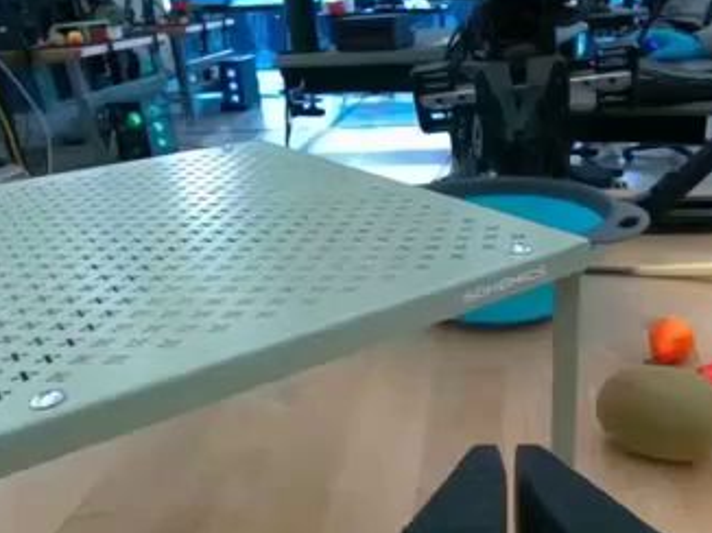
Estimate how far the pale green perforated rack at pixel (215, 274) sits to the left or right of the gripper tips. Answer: Left 9.5 centimetres
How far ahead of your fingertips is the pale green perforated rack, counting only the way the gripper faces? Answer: 16.8 centimetres
